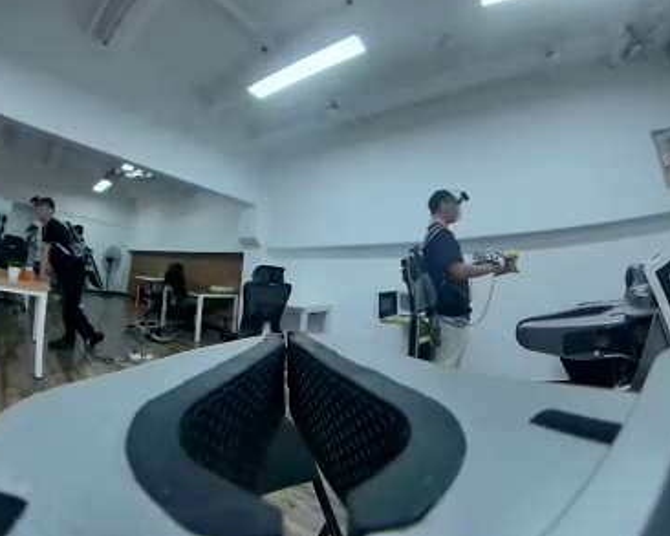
Operator: Is it point (x=196, y=224) or point (x=83, y=343) that's farther from the camera?
Robot: Point (x=196, y=224), by depth.
Operator: How far is point (x=152, y=284) from where the picture was taken?
Robot: About 4.78 meters from the camera.
Operator: Range to point (x=244, y=0)?
Robot: Point (x=244, y=0) sits about 1.67 meters away.
Operator: Distance of point (x=308, y=293) from the lens?
Robot: 3.68 meters or so.
Operator: Which of point (x=112, y=77) and point (x=297, y=227) is at the front, depth-wise?
Robot: Should be point (x=112, y=77).
